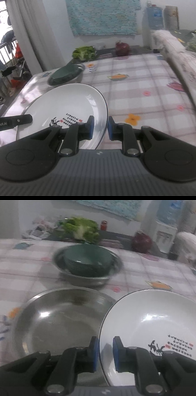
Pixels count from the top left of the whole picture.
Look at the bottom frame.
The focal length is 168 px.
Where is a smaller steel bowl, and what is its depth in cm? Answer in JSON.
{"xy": [81, 278], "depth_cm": 33.5}
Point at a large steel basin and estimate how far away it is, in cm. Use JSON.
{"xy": [57, 321], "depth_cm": 29.0}
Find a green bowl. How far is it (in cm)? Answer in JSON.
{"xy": [87, 260], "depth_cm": 36.3}
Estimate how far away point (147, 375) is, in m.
0.070
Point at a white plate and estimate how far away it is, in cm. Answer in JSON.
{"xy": [162, 327], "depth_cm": 20.6}
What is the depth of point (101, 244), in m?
0.734
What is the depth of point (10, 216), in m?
1.364
